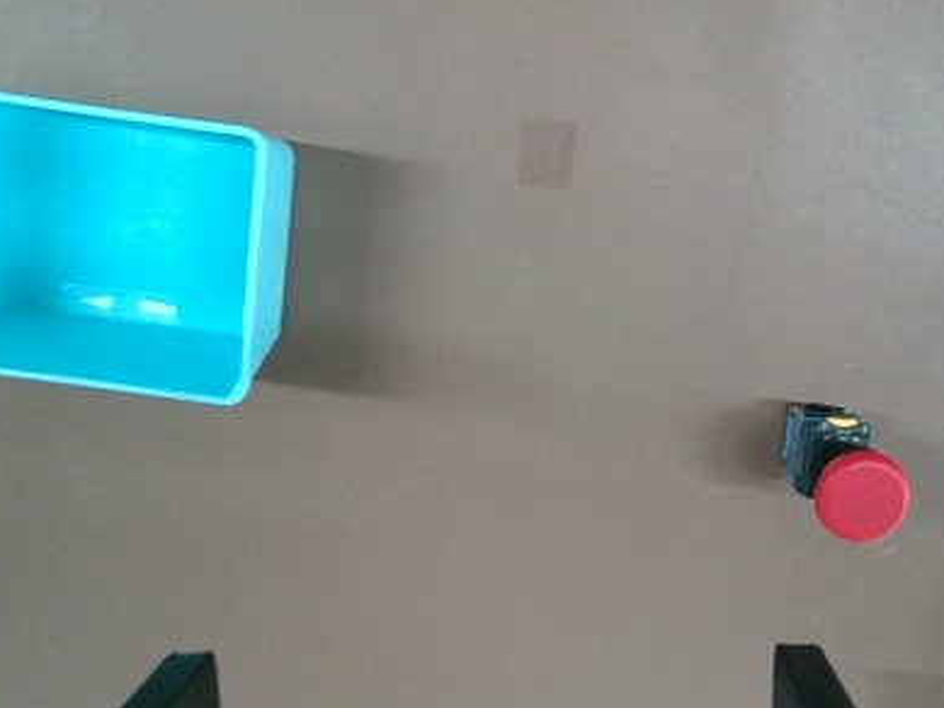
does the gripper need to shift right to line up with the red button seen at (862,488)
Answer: Yes
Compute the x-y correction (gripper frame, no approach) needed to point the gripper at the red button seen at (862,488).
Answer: Right: 5.1 inches and down: 1.0 inches
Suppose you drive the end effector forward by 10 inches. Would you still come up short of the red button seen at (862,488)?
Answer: No
